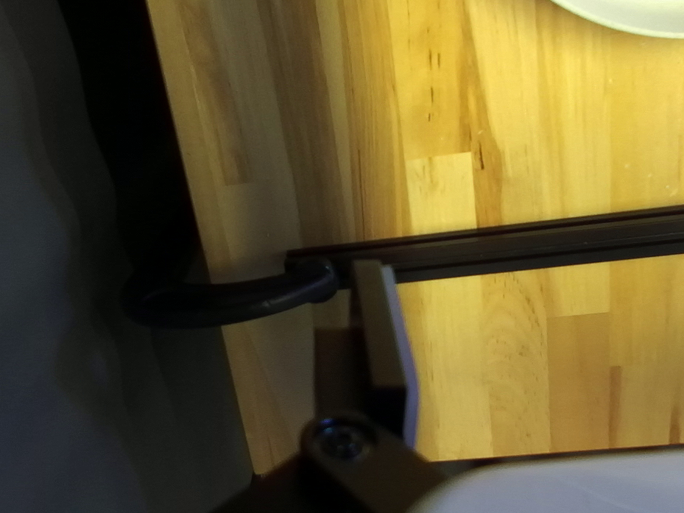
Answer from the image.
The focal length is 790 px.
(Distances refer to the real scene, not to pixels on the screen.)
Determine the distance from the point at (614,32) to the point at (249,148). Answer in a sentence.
The Euclidean distance from the point at (614,32) to the point at (249,148) measures 18.8 centimeters.

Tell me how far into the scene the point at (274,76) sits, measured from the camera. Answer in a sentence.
In this image, the depth of the point at (274,76) is roughly 40.3 centimeters.

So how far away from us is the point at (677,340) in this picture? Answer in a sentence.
The z-distance from the camera to the point at (677,340) is 45.1 centimeters.

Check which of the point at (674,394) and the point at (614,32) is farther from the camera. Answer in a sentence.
Comparing the point at (674,394) with the point at (614,32), the object at greater depth is the point at (674,394).

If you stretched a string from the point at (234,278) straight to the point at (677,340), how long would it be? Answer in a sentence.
As the crow flies, the point at (234,278) to the point at (677,340) is 25.3 centimeters.

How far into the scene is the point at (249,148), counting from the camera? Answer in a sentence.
The point at (249,148) sits 41.7 centimeters from the camera.

